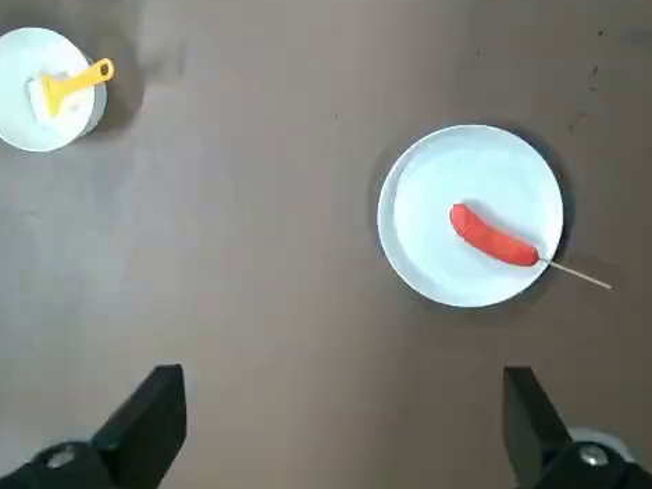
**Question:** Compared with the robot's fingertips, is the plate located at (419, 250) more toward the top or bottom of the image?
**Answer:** top

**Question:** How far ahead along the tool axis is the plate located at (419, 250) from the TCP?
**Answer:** 39.5 centimetres

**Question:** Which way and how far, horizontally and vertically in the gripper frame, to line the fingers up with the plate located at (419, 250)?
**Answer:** 5.0 centimetres right, 6.1 centimetres down

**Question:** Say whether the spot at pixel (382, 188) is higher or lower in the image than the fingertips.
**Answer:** higher

